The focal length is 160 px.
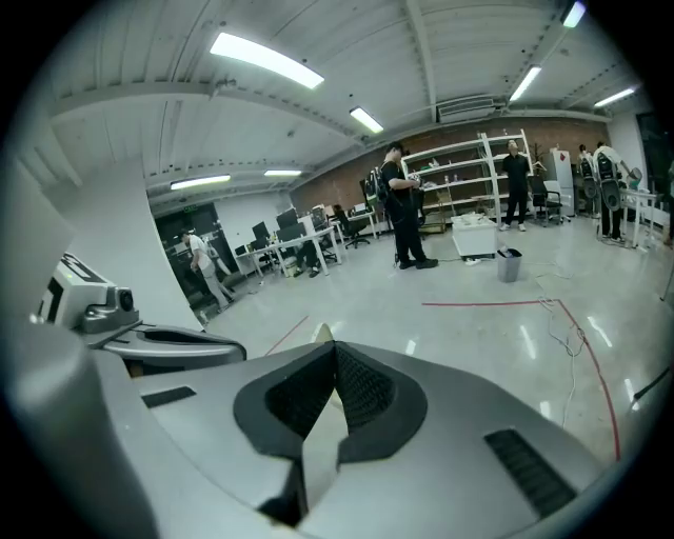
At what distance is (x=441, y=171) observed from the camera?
118.19 inches

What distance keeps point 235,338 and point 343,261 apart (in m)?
2.276

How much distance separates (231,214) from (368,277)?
470.8cm

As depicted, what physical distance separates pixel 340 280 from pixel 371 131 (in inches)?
147.63

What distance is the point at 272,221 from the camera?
5.360m

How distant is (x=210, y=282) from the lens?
2456 millimetres

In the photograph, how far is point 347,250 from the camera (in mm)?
4016

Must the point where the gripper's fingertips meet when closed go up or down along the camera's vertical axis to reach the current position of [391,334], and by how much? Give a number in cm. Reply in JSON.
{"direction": "down", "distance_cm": 44.6}

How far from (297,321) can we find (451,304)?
4.885 feet

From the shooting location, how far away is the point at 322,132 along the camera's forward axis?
280.5 cm

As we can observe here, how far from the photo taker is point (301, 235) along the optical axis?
2590 millimetres

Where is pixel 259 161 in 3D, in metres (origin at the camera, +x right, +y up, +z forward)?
(-1.853, 2.540, 3.183)

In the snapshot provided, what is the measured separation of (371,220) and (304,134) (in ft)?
8.590

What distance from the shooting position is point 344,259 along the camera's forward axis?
3.294m

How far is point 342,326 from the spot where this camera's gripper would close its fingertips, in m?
1.337

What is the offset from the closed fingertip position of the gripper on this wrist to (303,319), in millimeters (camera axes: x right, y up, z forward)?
(-348, -506, 1532)

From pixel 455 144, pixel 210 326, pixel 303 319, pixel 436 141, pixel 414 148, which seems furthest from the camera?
pixel 414 148

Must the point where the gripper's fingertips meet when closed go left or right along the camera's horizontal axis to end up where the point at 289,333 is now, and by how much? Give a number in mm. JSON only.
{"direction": "left", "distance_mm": 469}

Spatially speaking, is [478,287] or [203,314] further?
[203,314]

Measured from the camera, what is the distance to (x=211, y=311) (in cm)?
277.1

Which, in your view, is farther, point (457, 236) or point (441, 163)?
point (441, 163)

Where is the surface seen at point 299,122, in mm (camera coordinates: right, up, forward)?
(-673, 2616, 2245)

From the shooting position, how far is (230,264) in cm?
437.6

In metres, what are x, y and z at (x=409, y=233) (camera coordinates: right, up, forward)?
(0.844, 0.401, 1.745)

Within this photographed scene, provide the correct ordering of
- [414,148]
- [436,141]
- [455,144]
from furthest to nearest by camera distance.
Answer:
[414,148] → [436,141] → [455,144]

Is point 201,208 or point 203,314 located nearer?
point 203,314

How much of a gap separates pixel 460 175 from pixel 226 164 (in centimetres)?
520.9
